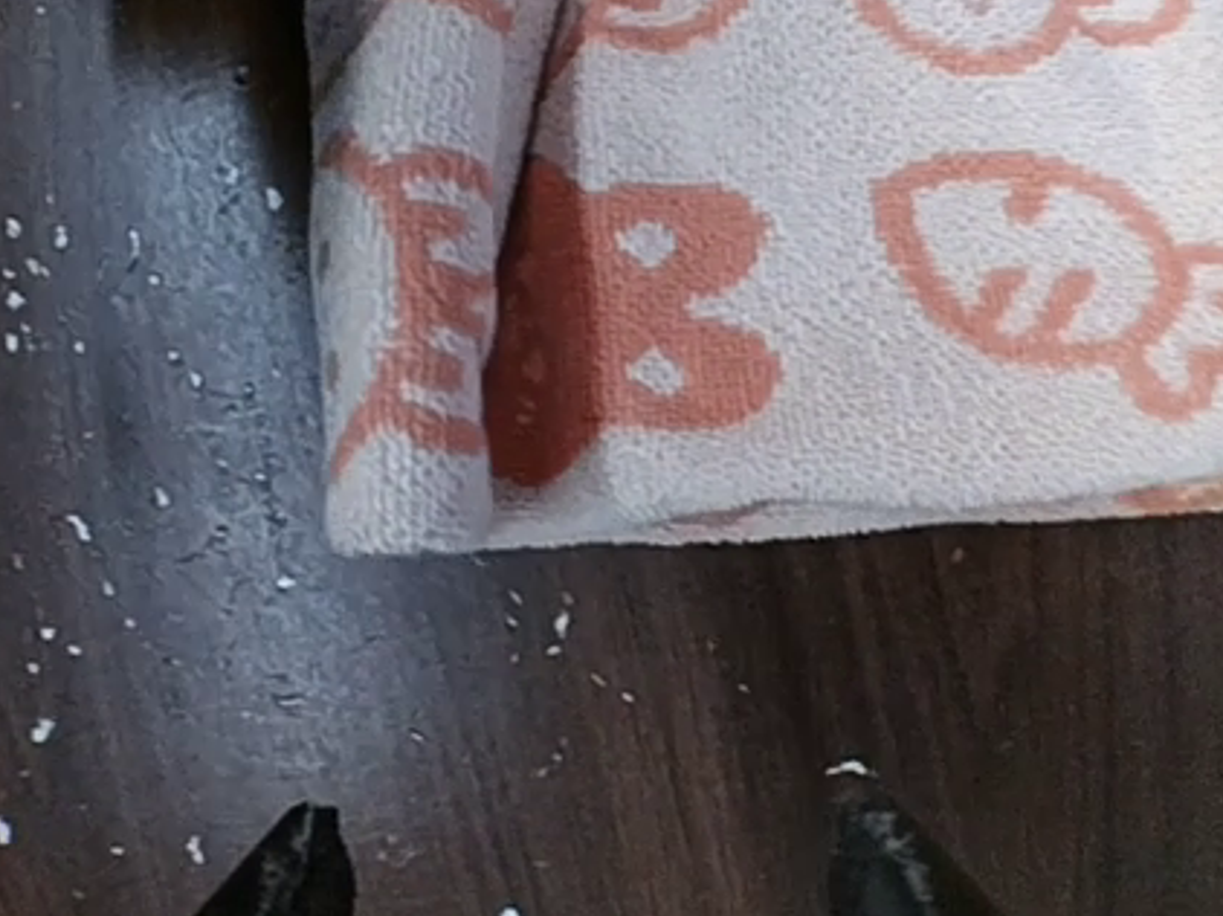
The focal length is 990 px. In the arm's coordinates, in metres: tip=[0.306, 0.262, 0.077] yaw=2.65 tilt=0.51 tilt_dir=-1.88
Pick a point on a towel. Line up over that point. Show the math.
Towel: at (836, 143)
Going straight down, the gripper lands at: (631, 684)
Gap right in the image ≈ 0.033 m
Gap up in the image ≈ 0.084 m
Image right, in the arm's axes = (cos(yaw), sin(yaw)) = (cos(2.65), sin(2.65)) = (-0.882, 0.472)
Image up, in the arm's axes = (-sin(yaw), cos(yaw)) = (-0.472, -0.882)
Move = gap right × image right + gap up × image up = 0.033 × (-0.882, 0.472) + 0.084 × (-0.472, -0.882) = (-0.069, -0.059) m
Target = tip + move = (0.306, 0.262) + (-0.069, -0.059) = (0.237, 0.203) m
Distance to move = √((-0.069)² + (-0.059)²) = 0.091 m
Lined up before the move (within 0.02 m)? 0.091 ≥ 0.02, so no
